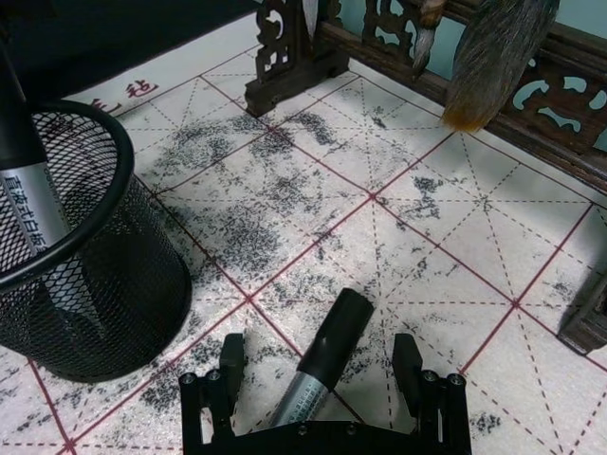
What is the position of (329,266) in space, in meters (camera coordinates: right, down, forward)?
(0.016, 0.022, 0.211)

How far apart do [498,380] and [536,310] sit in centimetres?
4.6

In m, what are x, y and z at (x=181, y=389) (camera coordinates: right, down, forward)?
(-0.042, 0.057, 0.130)

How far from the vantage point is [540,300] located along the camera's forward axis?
0.20 metres

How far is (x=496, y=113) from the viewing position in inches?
6.98

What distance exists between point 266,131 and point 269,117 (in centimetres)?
1.7

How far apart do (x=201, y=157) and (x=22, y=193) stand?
0.442 feet

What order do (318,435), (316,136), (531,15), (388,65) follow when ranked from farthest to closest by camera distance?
(316,136) > (388,65) > (531,15) > (318,435)

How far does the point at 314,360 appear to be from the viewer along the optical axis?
165 mm

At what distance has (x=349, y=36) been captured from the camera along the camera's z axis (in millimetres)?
243

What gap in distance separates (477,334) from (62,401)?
202 millimetres

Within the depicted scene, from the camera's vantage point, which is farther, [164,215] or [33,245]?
[164,215]

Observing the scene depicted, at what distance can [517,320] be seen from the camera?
7.48 inches

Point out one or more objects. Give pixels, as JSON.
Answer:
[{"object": "water-based marker", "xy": [334, 330]}]

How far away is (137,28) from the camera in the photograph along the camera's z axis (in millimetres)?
378

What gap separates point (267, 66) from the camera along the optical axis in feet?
0.94

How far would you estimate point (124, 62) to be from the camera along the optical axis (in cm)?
34.2

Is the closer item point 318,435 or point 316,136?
point 318,435
